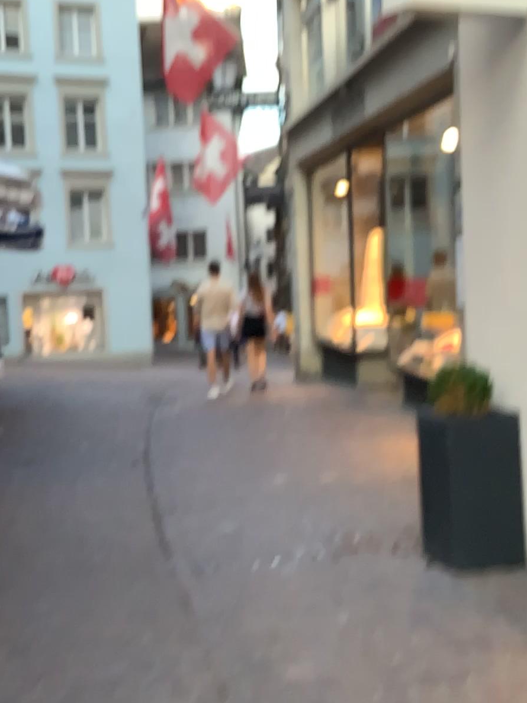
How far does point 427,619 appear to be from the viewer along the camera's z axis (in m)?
3.73

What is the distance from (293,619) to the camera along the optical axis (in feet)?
12.5

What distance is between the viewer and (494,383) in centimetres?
470

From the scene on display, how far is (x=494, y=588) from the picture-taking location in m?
4.04

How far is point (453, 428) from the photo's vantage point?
14.3 feet

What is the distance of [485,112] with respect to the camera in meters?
4.51

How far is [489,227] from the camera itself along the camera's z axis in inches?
179

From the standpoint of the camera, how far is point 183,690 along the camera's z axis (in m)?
3.19

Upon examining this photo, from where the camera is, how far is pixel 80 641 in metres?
3.61
